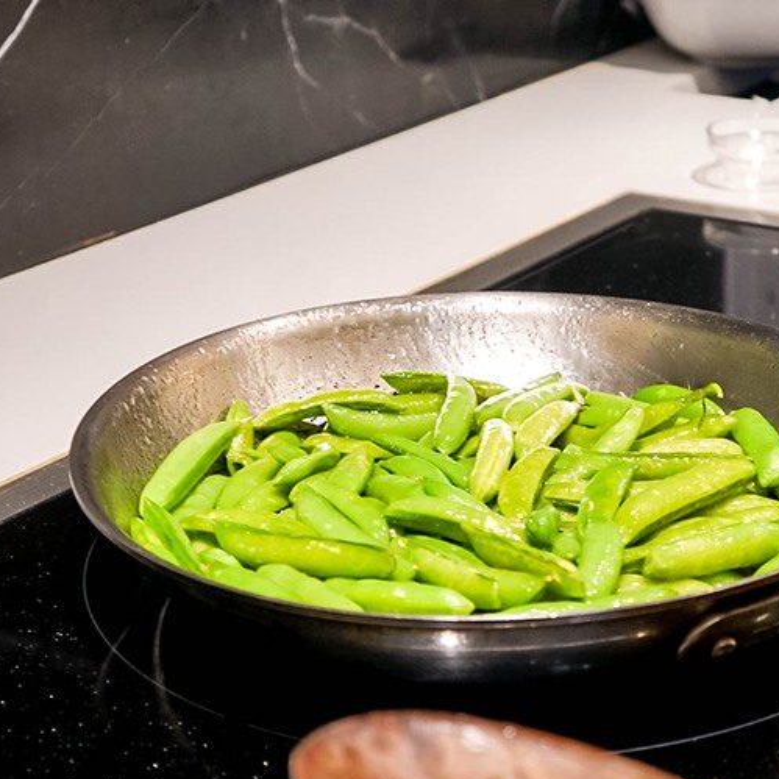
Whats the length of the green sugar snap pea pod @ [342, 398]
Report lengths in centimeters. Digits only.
7.1
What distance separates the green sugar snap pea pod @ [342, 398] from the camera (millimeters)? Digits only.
885
